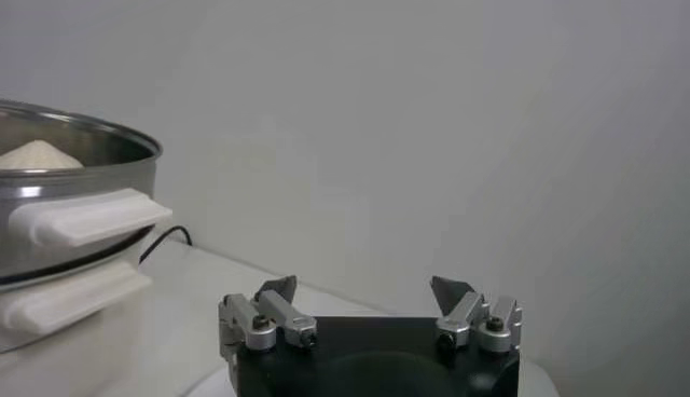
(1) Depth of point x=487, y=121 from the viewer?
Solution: Looks like 48.1 centimetres.
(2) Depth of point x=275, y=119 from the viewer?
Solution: Looks like 56.3 centimetres.
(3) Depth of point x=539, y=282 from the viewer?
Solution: Looks like 50.3 centimetres.
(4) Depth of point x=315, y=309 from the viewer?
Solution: Looks like 53.9 centimetres.
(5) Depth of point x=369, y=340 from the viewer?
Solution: Looks like 14.9 centimetres.
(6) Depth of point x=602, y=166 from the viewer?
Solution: Looks like 45.7 centimetres.
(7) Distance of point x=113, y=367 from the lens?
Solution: Looks like 33.2 centimetres.
